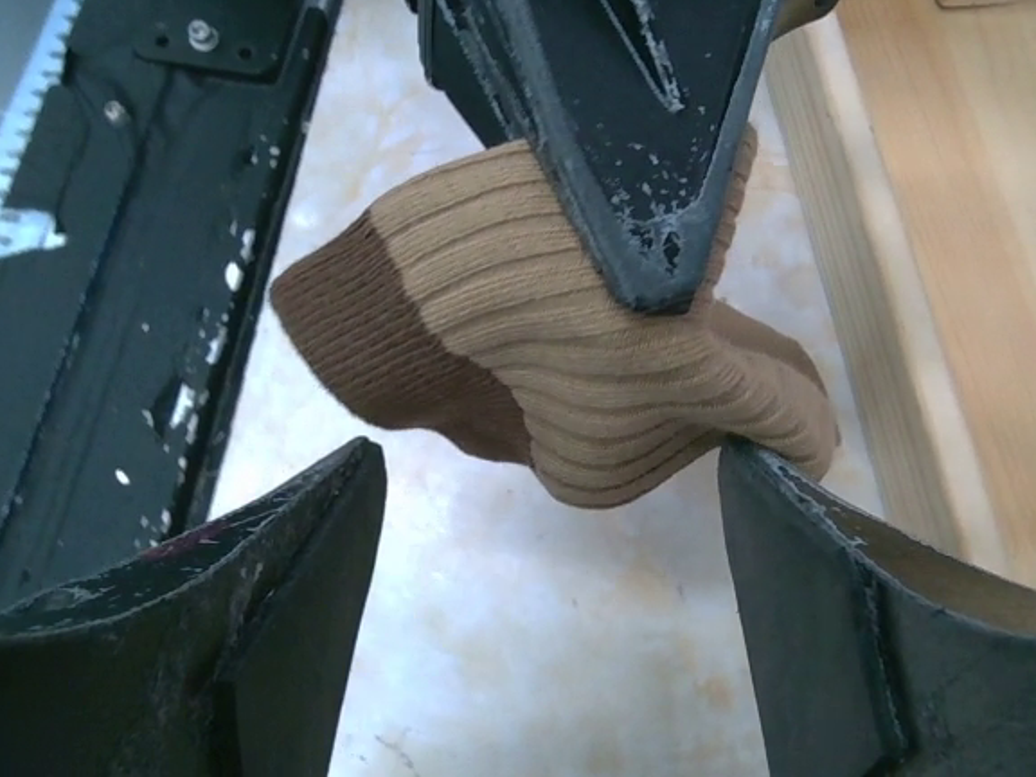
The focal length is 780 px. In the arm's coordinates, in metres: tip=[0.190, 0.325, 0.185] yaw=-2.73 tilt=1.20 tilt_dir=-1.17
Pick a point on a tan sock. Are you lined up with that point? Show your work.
Tan sock: pixel (583, 385)
Spot straight below the gripper: (551, 457)
Error right in the image ≈ 0.004 m
Error up in the image ≈ 0.007 m
Image right, in the arm's axes = (cos(yaw), sin(yaw)) = (cos(-2.73), sin(-2.73)) = (-0.916, -0.400)
Image up, in the arm's axes = (-sin(yaw), cos(yaw)) = (0.400, -0.916)
Move = error right × image right + error up × image up = 0.004 × (-0.916, -0.400) + 0.007 × (0.400, -0.916) = (-0.001, -0.008) m
New position = tip + move = (0.190, 0.325) + (-0.001, -0.008) = (0.189, 0.317) m
Length of the move = √((-0.001)² + (-0.008)²) = 0.008 m
Lined up (within 0.02 m)? 0.008 < 0.02, so yes
